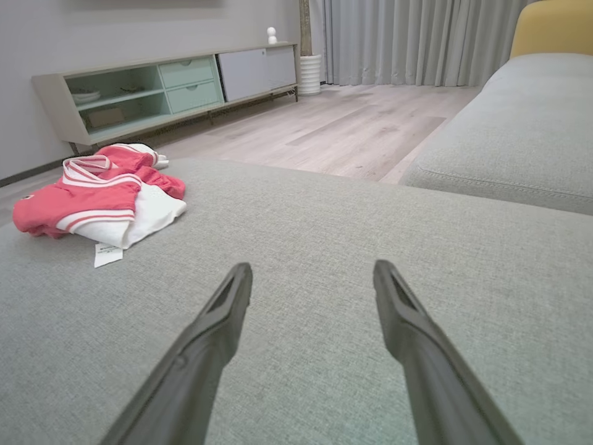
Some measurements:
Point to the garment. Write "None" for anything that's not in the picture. (99, 198)
